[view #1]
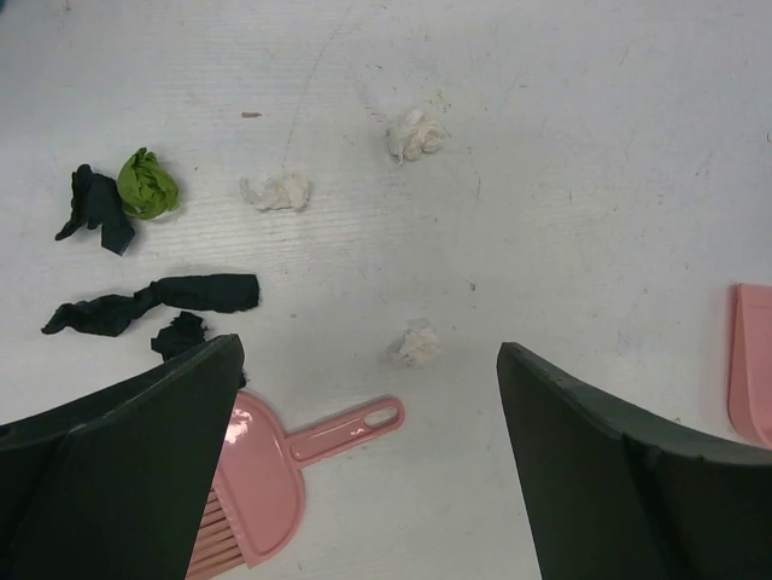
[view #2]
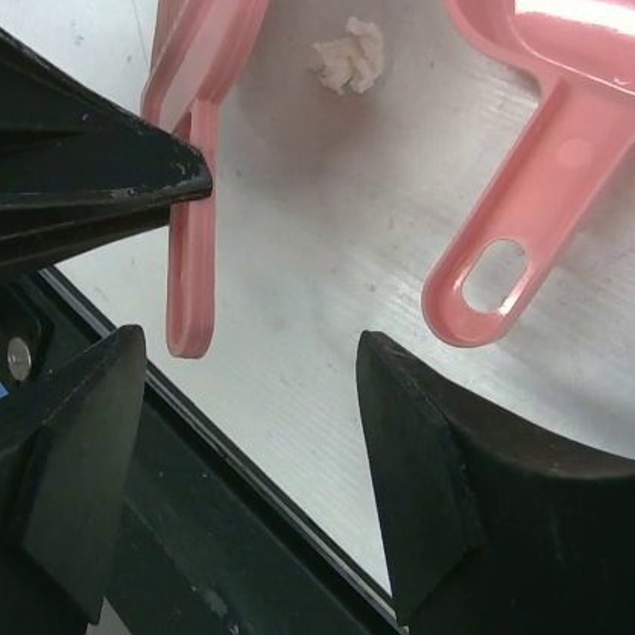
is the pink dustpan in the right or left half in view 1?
Right
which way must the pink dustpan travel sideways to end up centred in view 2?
Left
